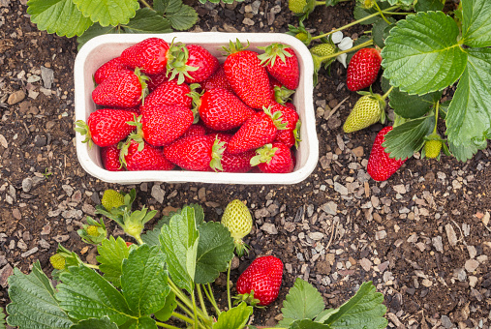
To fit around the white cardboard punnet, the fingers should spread 113 millimetres.
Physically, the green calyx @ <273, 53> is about 24 millimetres in length.
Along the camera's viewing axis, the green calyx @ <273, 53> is 516 millimetres out.
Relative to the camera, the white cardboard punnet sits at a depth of 532 millimetres.
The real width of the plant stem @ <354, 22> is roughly 3 millimetres.
